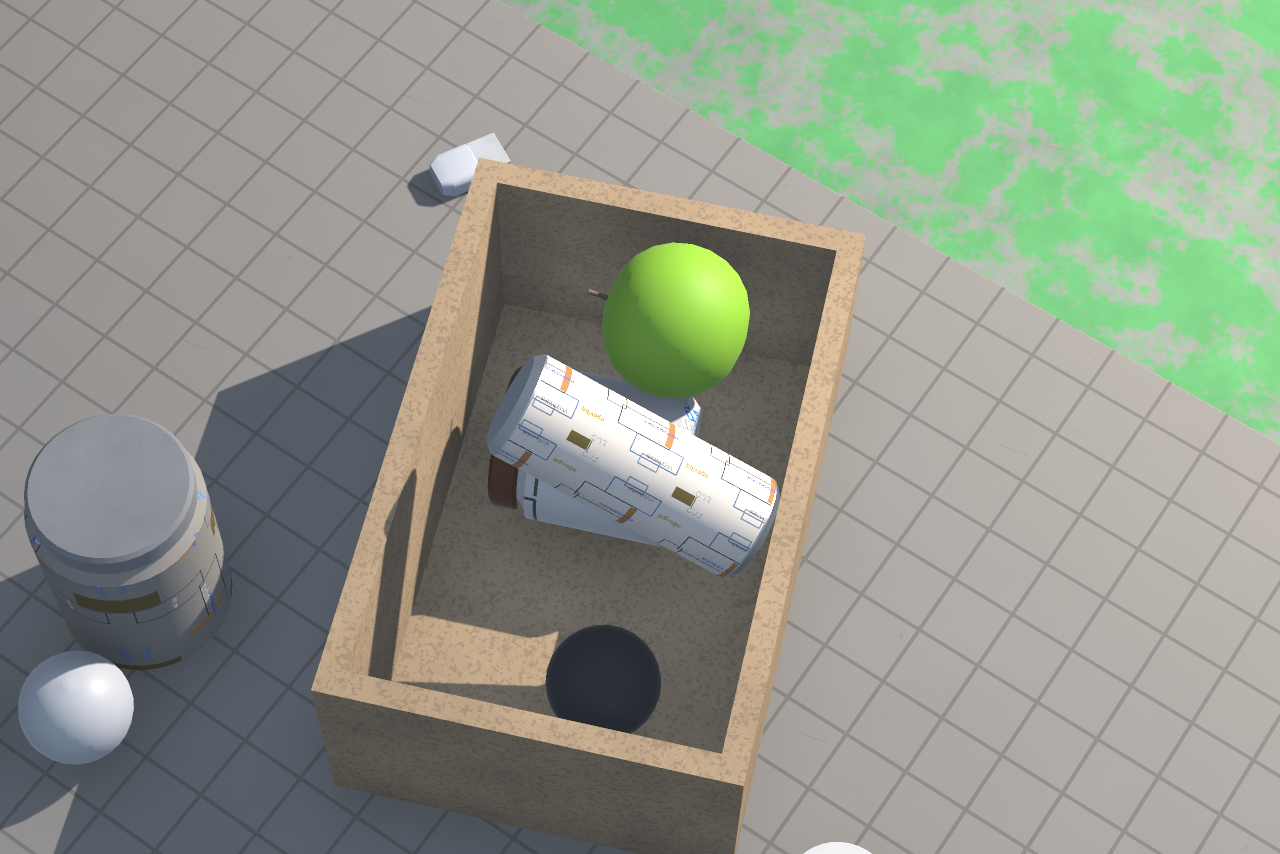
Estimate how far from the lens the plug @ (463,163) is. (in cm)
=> About 142 centimetres
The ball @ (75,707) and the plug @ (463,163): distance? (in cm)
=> About 39 centimetres
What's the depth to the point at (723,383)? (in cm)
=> About 137 centimetres
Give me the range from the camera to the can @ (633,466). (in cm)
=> About 118 centimetres
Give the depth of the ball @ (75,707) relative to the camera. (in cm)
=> About 122 centimetres
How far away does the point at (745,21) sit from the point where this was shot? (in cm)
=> About 232 centimetres
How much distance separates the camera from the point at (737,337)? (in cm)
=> About 125 centimetres
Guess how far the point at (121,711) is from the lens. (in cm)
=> About 124 centimetres
